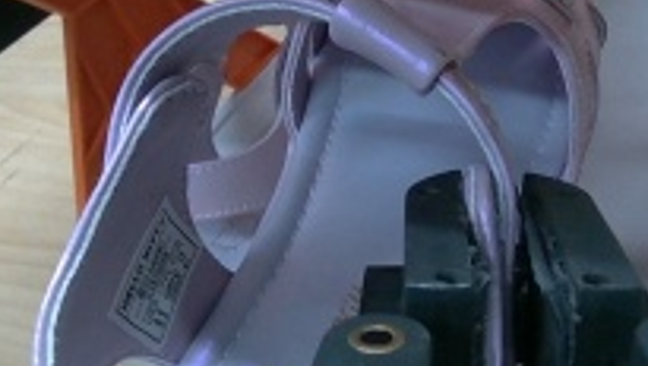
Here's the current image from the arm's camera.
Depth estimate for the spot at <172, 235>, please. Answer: ~14.5 centimetres
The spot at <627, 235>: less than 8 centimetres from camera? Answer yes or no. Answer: no
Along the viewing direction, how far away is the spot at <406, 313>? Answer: ~7.6 centimetres
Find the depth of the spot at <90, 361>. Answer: ~11.7 centimetres
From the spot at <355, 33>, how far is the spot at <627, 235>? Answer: ~12.6 centimetres
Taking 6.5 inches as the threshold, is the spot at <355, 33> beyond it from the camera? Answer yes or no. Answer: no
